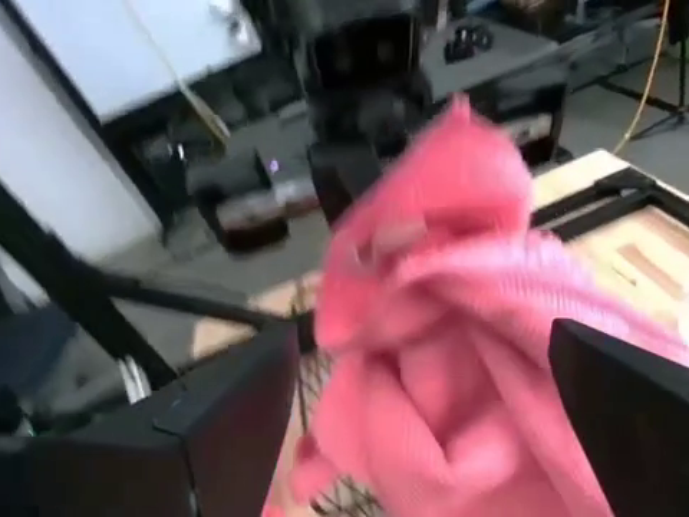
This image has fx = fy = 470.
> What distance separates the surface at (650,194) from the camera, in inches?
24.6 inches
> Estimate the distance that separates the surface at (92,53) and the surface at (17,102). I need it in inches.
21.6 inches
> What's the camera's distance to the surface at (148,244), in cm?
370.2 centimetres
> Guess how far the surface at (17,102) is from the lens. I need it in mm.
2818 millimetres
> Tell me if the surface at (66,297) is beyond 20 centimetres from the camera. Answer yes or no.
yes
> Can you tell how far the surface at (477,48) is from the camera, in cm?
103.5 centimetres
